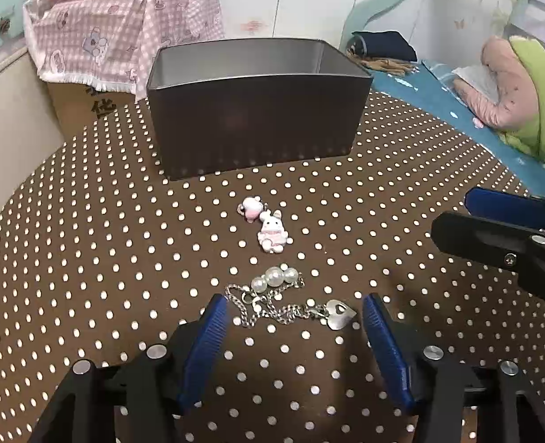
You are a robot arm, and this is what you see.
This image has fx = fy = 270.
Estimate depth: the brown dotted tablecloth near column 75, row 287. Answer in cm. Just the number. 12.5
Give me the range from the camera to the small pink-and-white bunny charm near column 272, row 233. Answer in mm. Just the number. 151
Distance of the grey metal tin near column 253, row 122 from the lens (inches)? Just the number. 6.4
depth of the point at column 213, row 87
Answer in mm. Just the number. 136
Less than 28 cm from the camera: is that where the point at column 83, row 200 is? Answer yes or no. yes
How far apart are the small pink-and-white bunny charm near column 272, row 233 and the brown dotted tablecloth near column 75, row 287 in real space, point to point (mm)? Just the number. 120
